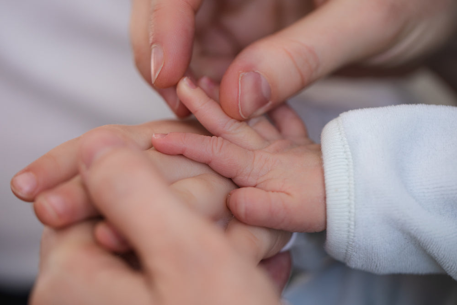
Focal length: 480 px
the ribbed knit cuff maximum length	4.7 centimeters
